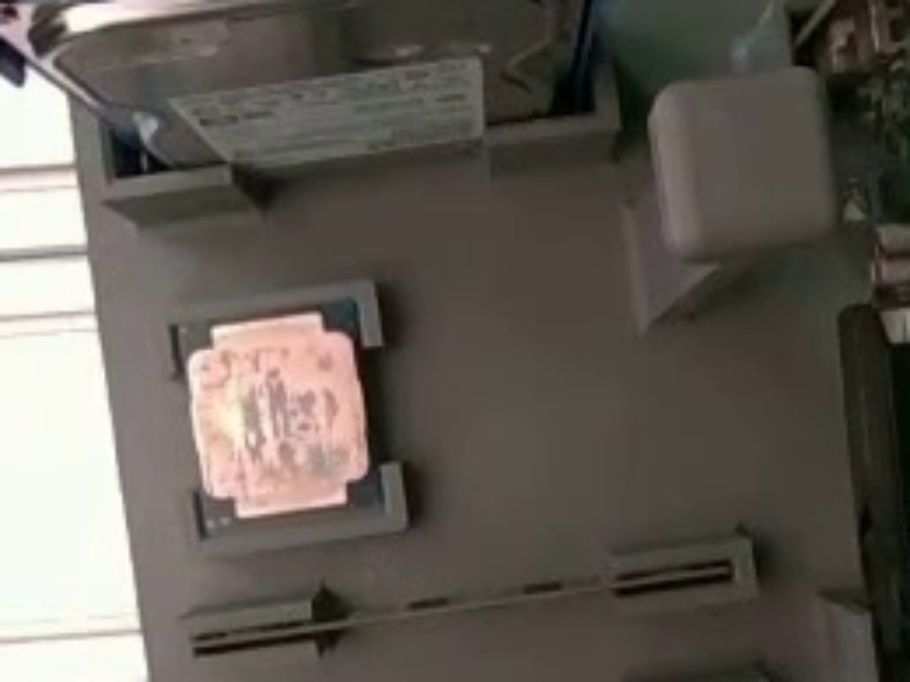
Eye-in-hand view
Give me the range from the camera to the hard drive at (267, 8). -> 0.225 meters
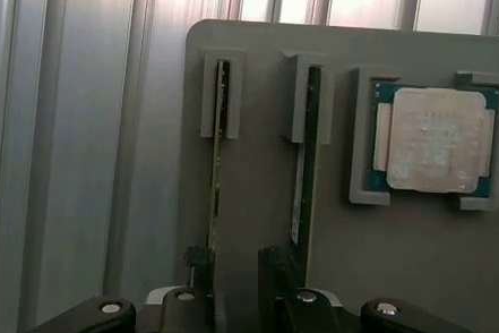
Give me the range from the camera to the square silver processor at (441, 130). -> 0.183 meters
